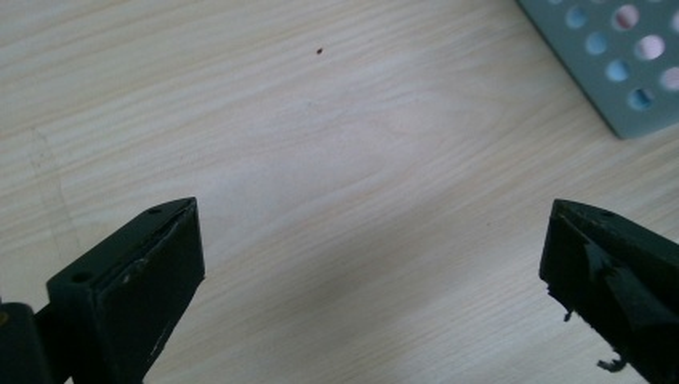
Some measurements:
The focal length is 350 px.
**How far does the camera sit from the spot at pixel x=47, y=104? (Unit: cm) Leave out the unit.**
16.8

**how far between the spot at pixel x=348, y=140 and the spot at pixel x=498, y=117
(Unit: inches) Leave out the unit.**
2.9

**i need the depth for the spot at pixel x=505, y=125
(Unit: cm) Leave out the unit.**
16.7

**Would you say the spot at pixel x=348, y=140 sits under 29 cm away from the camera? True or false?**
true

